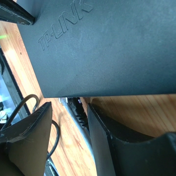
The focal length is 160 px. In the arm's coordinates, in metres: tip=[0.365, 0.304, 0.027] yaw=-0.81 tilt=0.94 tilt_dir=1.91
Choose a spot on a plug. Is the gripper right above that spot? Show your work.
Plug: pixel (75, 110)
Spot straight below the gripper: (71, 105)
Error right in the image ≈ 0.005 m
Error up in the image ≈ -0.002 m
Image right, in the arm's axes = (cos(yaw), sin(yaw)) = (cos(-0.81), sin(-0.81)) = (0.689, -0.724)
Image up, in the arm's axes = (-sin(yaw), cos(yaw)) = (0.724, 0.689)
Move = error right × image right + error up × image up = 0.005 × (0.689, -0.724) + (-0.002) × (0.724, 0.689) = (0.002, -0.005) m
Target = tip + move = (0.365, 0.304) + (0.002, -0.005) = (0.367, 0.299) m
Distance to move = √(0.002² + (-0.005)²) = 0.005 m
Lined up (within 0.02 m)? 0.005 < 0.02, so yes
